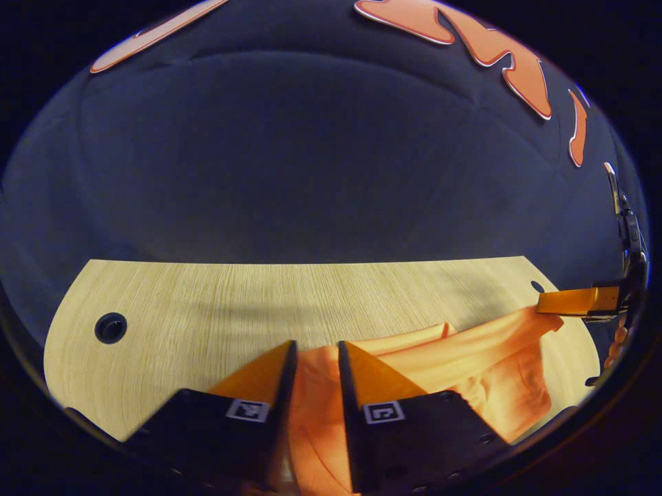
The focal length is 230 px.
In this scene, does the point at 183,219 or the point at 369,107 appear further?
the point at 183,219

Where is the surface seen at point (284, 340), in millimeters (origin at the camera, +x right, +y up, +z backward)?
(-48, -110, -208)

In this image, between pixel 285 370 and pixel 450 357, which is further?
pixel 450 357

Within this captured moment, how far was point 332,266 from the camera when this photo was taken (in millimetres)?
325

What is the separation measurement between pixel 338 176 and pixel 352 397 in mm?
229

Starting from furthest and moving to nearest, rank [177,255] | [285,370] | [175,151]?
[177,255] → [175,151] → [285,370]

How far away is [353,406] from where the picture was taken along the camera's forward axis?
7.0cm

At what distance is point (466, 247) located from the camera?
379mm

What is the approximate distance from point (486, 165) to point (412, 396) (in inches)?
13.79

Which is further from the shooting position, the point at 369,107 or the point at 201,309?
the point at 201,309

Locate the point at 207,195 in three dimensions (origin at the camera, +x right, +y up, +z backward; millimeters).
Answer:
(-136, 68, -211)

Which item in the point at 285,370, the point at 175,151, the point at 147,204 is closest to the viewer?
the point at 285,370

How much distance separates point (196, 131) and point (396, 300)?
335mm

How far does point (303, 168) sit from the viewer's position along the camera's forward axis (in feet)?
0.719

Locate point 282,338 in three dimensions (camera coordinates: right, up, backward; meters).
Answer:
(-0.050, -0.108, -0.210)

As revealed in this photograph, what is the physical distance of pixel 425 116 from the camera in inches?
7.70

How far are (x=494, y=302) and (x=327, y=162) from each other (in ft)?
1.246

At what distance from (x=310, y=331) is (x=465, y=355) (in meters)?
0.197

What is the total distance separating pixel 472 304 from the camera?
30.1 centimetres

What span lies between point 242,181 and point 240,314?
168mm

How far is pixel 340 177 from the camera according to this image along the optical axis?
0.774 ft

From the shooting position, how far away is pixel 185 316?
202 mm

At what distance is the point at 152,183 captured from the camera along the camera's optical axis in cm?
17.9
